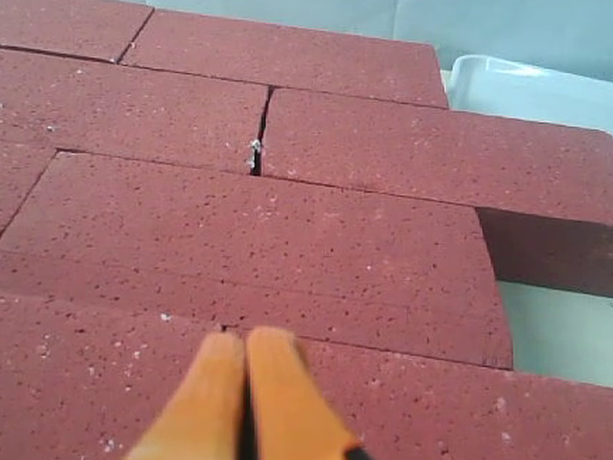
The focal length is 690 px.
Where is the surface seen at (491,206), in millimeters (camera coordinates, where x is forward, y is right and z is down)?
(398, 103, -14)

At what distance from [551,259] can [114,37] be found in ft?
1.13

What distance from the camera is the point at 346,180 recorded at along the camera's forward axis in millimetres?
399

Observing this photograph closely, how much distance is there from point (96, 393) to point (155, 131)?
20.0 cm

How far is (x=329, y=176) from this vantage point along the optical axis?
1.314ft

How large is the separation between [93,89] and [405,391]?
290 millimetres

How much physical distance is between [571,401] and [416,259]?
0.310ft

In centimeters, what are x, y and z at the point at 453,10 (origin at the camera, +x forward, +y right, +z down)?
(66.8, 13.9, -20.9)

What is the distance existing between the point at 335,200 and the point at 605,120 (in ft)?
1.15

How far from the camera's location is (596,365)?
0.38 meters

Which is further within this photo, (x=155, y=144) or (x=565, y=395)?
(x=155, y=144)

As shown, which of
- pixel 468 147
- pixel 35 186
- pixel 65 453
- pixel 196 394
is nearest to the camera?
pixel 196 394

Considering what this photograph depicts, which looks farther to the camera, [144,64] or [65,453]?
[144,64]

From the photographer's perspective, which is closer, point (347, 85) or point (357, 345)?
point (357, 345)

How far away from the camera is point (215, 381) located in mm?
96

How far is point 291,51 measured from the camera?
0.54 metres

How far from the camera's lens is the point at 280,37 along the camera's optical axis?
0.56 m

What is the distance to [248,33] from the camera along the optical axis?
1.819ft

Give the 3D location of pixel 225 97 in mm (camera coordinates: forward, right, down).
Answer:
(460, -54, -89)

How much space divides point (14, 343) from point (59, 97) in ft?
0.70

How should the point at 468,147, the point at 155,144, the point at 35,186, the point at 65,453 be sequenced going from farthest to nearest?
1. the point at 468,147
2. the point at 155,144
3. the point at 35,186
4. the point at 65,453

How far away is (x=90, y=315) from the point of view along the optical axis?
0.28 metres

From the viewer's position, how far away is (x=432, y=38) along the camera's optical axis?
0.69m
